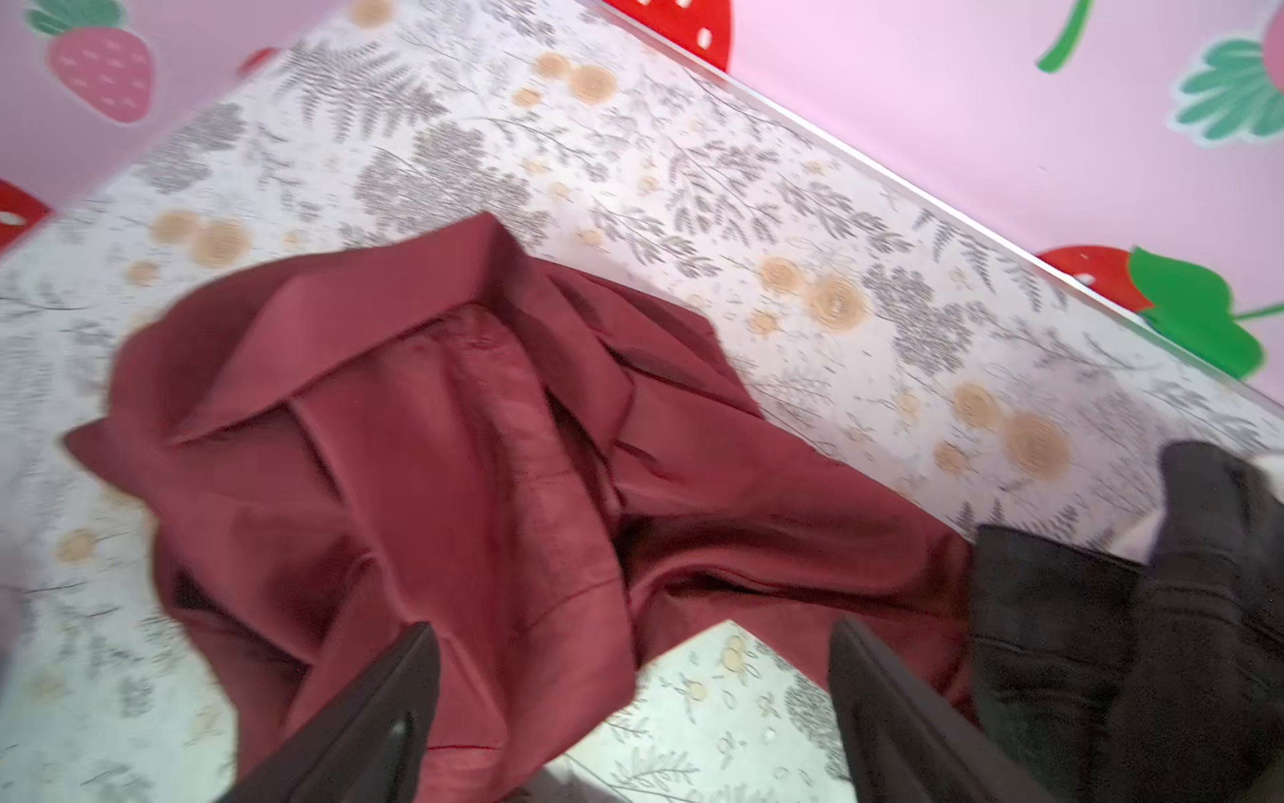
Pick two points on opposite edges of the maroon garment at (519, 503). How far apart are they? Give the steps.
Real size: about 23.5 cm
Edges: (461, 222), (570, 744)
Apparent size = sqrt((570 - 461)^2 + (744 - 222)^2) = 533 px
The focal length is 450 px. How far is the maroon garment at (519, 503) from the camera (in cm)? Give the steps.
Distance from the camera = focal length * real size / apparent size = 450 * 23.5 / 533 = 19.8 cm
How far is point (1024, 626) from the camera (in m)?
0.199
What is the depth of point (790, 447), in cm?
25.3
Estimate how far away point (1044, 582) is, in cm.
20.6
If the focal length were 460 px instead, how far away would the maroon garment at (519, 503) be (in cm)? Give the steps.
Distance from the camera = focal length * real size / apparent size = 460 * 23.5 / 533 = 20.3 cm
